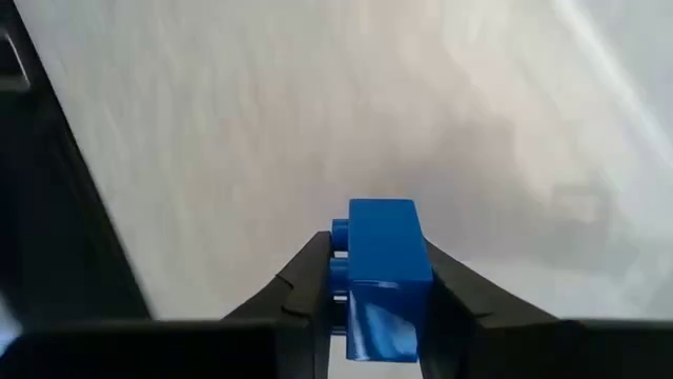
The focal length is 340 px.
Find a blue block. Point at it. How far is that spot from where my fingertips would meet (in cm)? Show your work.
Where the fingertips would meet: at (368, 246), depth: about 10.9 cm
Blue block: at (389, 263), depth: about 7.8 cm
Forward = object depth - fingertip depth = 7.8 - 10.9 = -3.1 cm
Right of the fingertips: about 0.2 cm
Down from the fingertips: about -0.1 cm
Total distance = sqrt(forward^2 + right^2 + down^2) = sqrt((-3.1)^2 + 0.2^2 + (-0.1)^2) = 3.1 cm
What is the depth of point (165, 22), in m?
0.192
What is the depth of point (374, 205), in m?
0.095
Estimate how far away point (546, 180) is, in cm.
13.0
